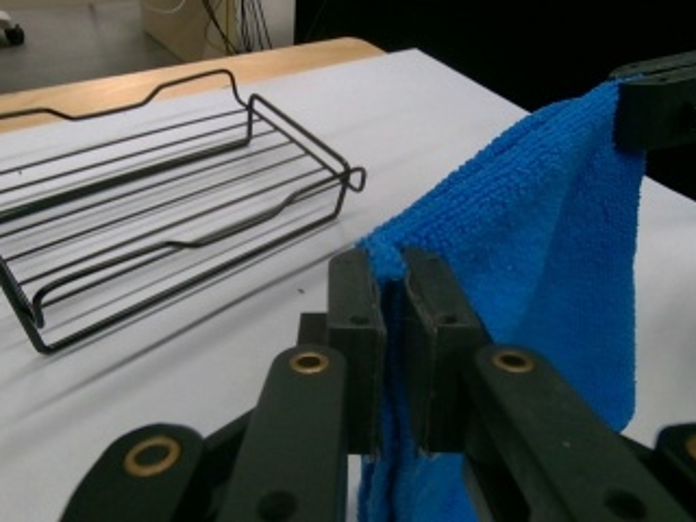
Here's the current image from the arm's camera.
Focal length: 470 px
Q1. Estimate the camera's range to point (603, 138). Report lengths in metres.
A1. 0.158 m

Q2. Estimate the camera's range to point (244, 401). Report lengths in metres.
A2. 0.226 m

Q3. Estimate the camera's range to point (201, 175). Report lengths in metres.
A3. 0.342 m

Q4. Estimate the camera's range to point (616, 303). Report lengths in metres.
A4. 0.175 m

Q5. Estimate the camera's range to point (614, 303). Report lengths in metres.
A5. 0.174 m

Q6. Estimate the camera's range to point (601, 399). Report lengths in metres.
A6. 0.183 m

